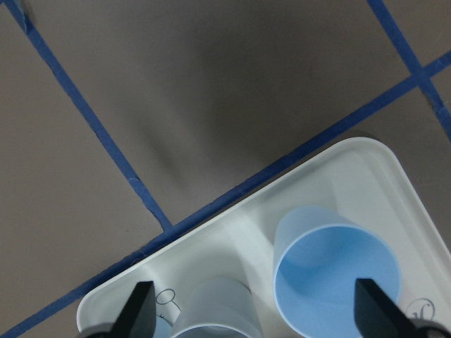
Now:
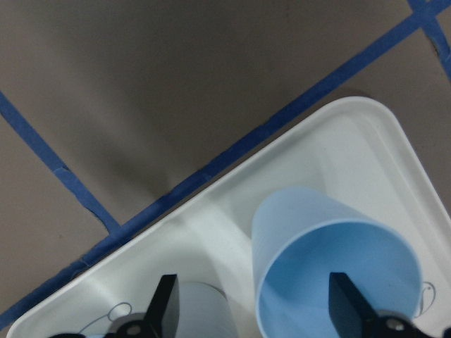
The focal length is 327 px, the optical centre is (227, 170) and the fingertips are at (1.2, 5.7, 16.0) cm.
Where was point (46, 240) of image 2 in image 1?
[116, 232]
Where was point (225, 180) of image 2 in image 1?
[256, 196]
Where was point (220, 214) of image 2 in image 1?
[251, 223]
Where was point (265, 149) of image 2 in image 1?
[289, 173]
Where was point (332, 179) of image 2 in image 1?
[342, 201]
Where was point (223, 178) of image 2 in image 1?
[255, 194]
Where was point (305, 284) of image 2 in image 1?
[314, 282]
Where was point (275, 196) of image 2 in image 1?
[295, 211]
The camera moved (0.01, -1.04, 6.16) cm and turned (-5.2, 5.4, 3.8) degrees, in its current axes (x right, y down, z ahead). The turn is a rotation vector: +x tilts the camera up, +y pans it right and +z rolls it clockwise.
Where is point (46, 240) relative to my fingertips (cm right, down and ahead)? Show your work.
Same point in image 1: (116, 232)
Lens distortion: small
Without the rotation = (116, 232) rotated by (5.2, -5.4, -3.8) degrees = (86, 212)
Disparity in x = 86 - 46 = 40 px
Pixels from centre = 86 - 227 = -141 px
Depth = (focal length * move right - pixels from centre * move ahead) / disparity = (327 * 0.01 - (-141) * 6.16) / 40 = (3.27 - (-868.56)) / 40 = 871.83 / 40 = 21.8 cm
Right of the camera = (x - centre x) * depth / focal length = (46 - 227) * 21.8 / 327 = -12.1 cm
Down from the camera = (y - centre y) * depth / focal length = (240 - 170) * 21.8 / 327 = 4.7 cm
From the fingertips = (right, down, depth) - fingertips = (-12.1, 4.7, 21.8) - (1.2, 5.7, 16.0) = (-13.3, -1.0, 5.8) cm
Would closing now pinch that exact spot? no
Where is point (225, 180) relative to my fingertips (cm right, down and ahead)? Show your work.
Same point in image 1: (256, 196)
Lens distortion: small
Without the rotation = (256, 196) rotated by (5.2, -5.4, -3.8) degrees = (226, 165)
Disparity in y = 165 - 180 = -15 px
Pixels from centre = 165 - 170 = -5 px
Depth = (focal length * move down - pixels from centre * move ahead) / disparity = (327 * (-1.04) - (-5) * 6.16) / (-15) = (-340.08 - (-30.8)) / (-15) = -309.28 / (-15) = 20.6 cm
Right of the camera = (x - centre x) * depth / focal length = (225 - 227) * 20.6 / 327 = -0.1 cm
Down from the camera = (y - centre y) * depth / focal length = (180 - 170) * 20.6 / 327 = 0.6 cm
From the fingertips = (right, down, depth) - fingertips = (-0.1, 0.6, 20.6) - (1.2, 5.7, 16.0) = (-1.3, -5.1, 4.6) cm
Would closing now pinch that exact spot? no
